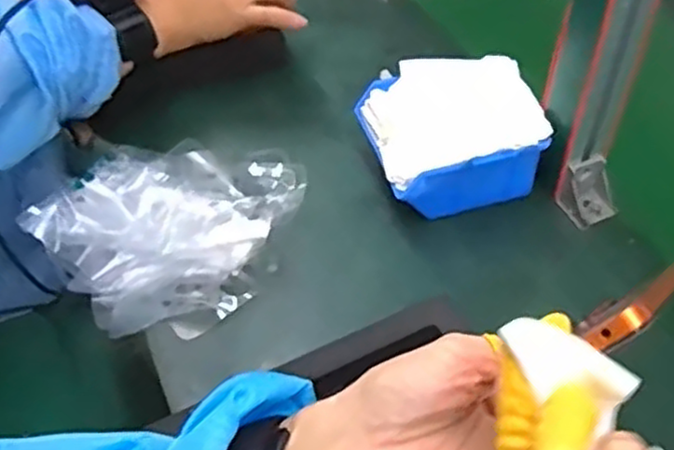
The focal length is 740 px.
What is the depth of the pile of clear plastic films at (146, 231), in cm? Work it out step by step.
Edges: (20, 218), (288, 218)
Actual size ≈ 21.6 cm
Size in the image = 288 − 20 = 268 px
Depth = focal length × actual size / size in the image = 740 × 21.6 / 268 = 59.6 cm
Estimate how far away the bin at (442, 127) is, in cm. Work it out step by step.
Edges: (362, 128), (552, 130)
Actual size ≈ 16.5 cm
Size in the image = √((552 − 362)² + (130 − 128)²) = 190 px
Depth = focal length × actual size / size in the image = 740 × 16.5 / 190 = 64.3 cm
